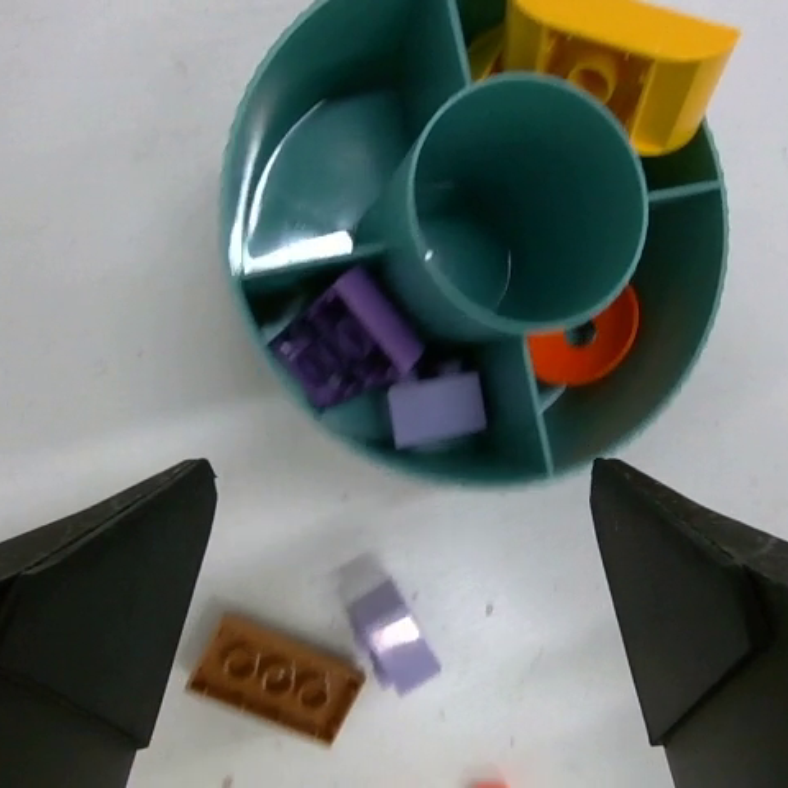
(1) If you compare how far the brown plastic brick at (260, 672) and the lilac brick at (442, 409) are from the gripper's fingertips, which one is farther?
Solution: The brown plastic brick
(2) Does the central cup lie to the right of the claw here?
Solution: Yes
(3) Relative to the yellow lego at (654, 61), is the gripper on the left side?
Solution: Yes
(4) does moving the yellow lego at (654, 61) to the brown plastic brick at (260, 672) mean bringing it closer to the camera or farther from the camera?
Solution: Farther
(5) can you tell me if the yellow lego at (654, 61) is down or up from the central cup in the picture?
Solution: Up
